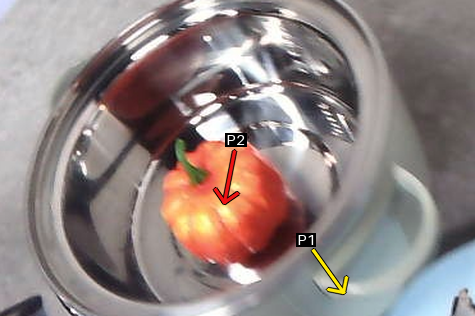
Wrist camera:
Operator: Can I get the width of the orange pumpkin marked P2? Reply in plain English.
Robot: Best guess: 85 millimeters.
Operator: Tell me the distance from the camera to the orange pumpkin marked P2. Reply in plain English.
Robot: 350 millimeters from the camera.
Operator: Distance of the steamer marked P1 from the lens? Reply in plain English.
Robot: Somewhere near 278 millimeters.
